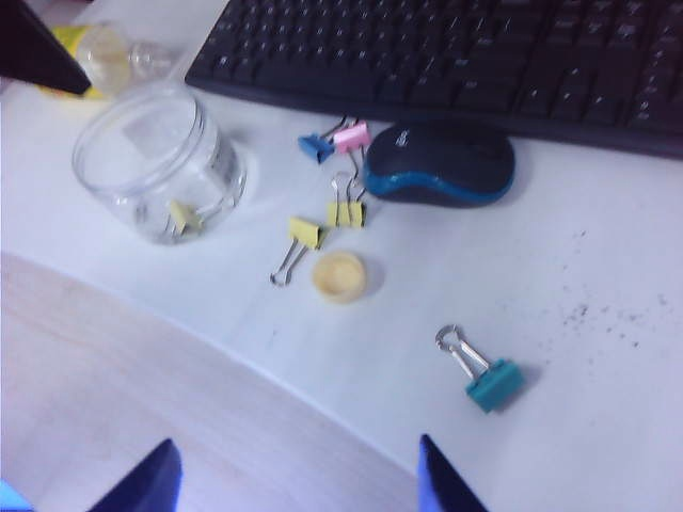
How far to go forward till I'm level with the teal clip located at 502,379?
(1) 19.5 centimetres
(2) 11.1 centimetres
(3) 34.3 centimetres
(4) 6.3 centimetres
2
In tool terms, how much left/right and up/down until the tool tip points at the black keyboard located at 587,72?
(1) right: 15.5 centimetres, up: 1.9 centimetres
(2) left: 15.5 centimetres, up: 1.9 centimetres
1
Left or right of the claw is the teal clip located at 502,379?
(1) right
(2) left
1
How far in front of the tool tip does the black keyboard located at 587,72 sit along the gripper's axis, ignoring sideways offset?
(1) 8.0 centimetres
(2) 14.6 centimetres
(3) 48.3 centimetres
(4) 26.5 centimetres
4
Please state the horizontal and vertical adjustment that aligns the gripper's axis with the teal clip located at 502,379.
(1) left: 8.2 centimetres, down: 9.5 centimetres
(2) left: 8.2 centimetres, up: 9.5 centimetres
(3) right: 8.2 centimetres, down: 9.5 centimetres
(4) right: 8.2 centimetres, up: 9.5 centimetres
3
